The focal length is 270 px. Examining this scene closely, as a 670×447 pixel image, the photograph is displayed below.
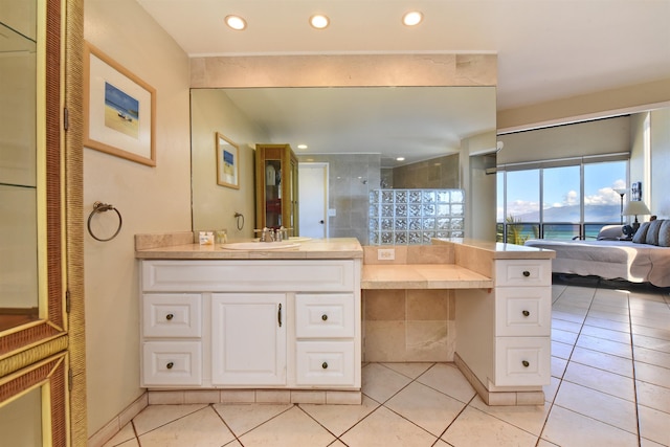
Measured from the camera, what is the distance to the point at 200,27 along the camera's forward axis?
1615mm

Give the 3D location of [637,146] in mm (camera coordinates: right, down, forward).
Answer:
(6103, -1565, 5371)

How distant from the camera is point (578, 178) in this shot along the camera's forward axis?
20.2 ft

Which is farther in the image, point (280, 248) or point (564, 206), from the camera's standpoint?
point (564, 206)

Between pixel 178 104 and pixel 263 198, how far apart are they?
81cm

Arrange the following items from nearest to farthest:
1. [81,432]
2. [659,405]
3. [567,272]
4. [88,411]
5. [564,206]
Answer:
[81,432] < [88,411] < [659,405] < [567,272] < [564,206]

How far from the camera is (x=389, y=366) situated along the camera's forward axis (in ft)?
6.07

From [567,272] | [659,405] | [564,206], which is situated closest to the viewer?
[659,405]

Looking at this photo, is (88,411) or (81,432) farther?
(88,411)

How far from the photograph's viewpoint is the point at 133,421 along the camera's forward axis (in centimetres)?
136

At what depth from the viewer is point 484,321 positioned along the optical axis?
1.51m

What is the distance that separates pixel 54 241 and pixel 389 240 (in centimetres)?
174

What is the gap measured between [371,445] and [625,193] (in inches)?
288

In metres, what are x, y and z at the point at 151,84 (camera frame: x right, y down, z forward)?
(-1.05, -0.80, 1.52)

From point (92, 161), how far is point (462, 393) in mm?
2247

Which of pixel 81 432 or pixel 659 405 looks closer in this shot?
pixel 81 432

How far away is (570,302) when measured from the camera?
3197 millimetres

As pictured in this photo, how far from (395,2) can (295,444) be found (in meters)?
2.25

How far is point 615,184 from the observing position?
5.81 m

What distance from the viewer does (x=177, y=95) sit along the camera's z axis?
1745 mm

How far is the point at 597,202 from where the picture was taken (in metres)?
6.04

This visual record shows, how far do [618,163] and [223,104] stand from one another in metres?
7.93

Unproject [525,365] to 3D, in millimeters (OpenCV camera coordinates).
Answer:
(1002, 751, 1402)
